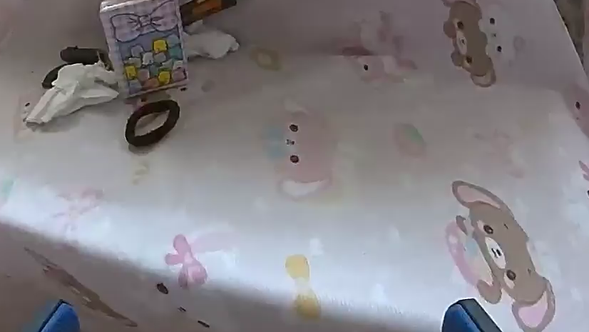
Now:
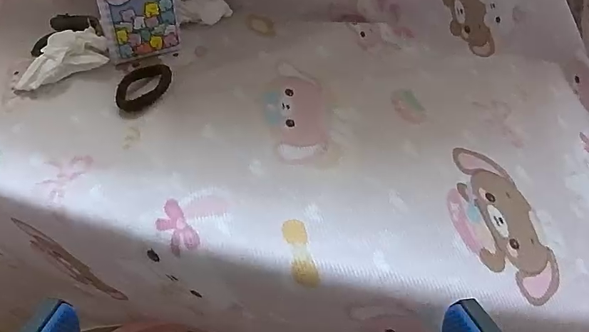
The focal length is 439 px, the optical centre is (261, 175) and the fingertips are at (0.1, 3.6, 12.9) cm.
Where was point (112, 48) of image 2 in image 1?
[121, 83]
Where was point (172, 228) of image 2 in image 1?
[180, 263]
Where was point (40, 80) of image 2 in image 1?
[51, 113]
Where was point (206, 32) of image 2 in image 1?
[213, 66]
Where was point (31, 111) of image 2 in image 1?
[42, 143]
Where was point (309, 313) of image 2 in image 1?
out of view
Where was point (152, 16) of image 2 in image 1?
[160, 52]
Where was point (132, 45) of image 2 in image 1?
[141, 80]
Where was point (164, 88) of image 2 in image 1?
[172, 124]
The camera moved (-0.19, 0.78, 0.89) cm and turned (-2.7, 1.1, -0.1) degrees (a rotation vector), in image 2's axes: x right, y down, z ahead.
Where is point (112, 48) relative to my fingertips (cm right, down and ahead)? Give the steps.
In image 1: (121, 83)
Lens distortion: too large to triangulate
Estimated depth ≈ 28.7 cm
Right of the camera ≈ -10.5 cm
Down from the camera ≈ -8.9 cm
Offset = (right, down, depth) − fingertips = (-10.5, -8.9, 28.7) − (0.1, 3.6, 12.9) = (-10.6, -12.5, 15.8) cm
If I closed now, would that point be between the fingertips? no
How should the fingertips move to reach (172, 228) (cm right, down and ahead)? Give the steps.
In image 1: (180, 263)
Lens distortion: small
With the camera's turn undone = (180, 263) rotated by (2.7, -1.1, 0.1) degrees = (172, 242)
Parallax in y = 242 − 228 = 14 px
Pixels from centre = 242 − 175 = 67 px
Depth = (focal length × move down − pixels from centre × move ahead) ÷ parallax = (439 × 0.78 − 67 × 0.89) ÷ 14 = (342.42 − 59.63) ÷ 14 = 282.79 ÷ 14 = 20.2 cm
Right of the camera = (x − centre x) × depth ÷ focal length = (172 − 261) × 20.2 ÷ 439 = -4.1 cm
Down from the camera = (y − centre y) × depth ÷ focal length = (228 − 175) × 20.2 ÷ 439 = 2.4 cm
Offset = (right, down, depth) − fingertips = (-4.1, 2.4, 20.2) − (0.1, 3.6, 12.9) = (-4.2, -1.2, 7.3) cm
If I closed now, would that point be between the fingertips? no
